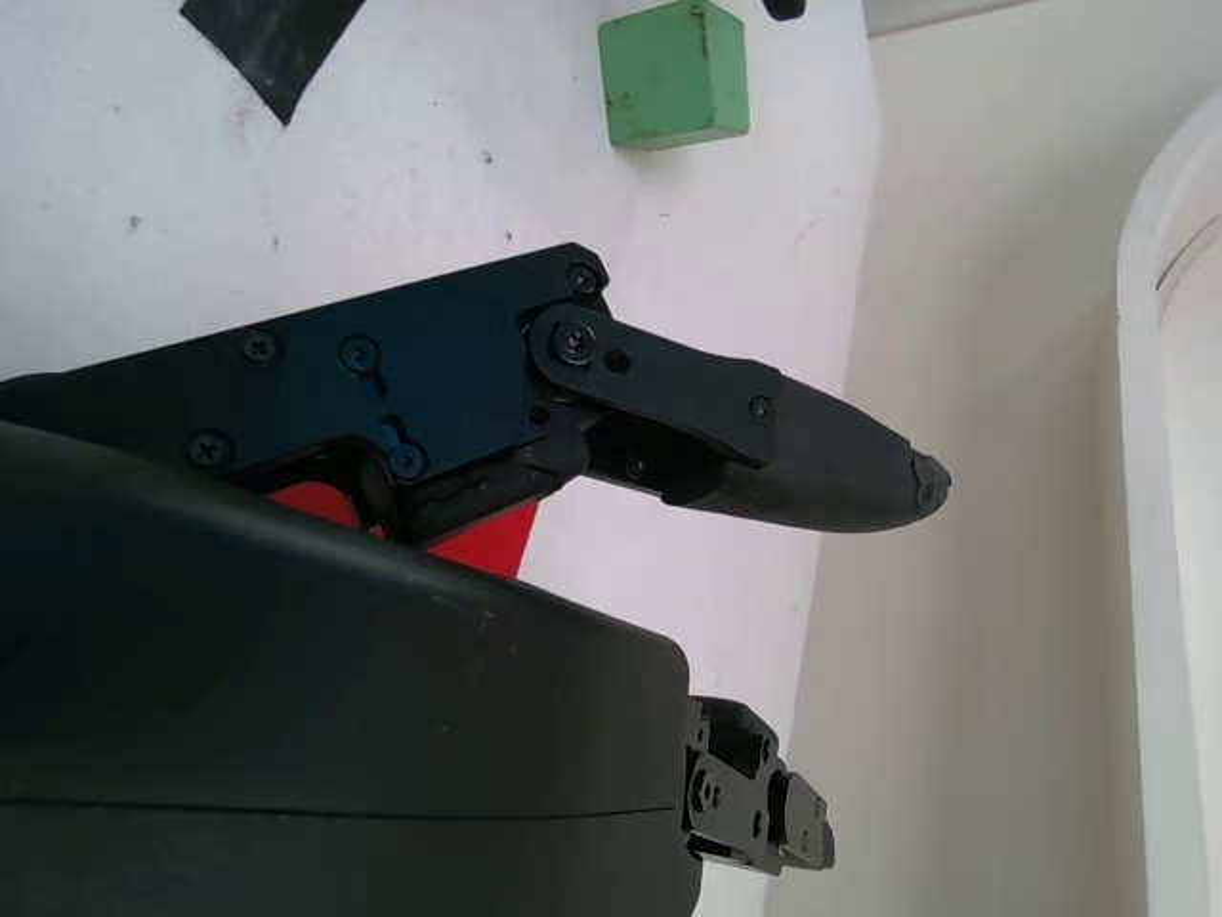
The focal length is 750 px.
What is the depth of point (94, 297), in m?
0.145
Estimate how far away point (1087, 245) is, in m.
1.062
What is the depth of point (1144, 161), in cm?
111.4
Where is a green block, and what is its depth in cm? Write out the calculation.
Location: (669, 73)
Endpoints: (604, 82), (745, 66)
Size in the image = √((745 - 604)² + (82 - 66)²) = 142 px
Real size ≈ 6.1 cm
Depth = focal length · real size / size in the image = 750 · 6.1 / 142 = 32.2 cm
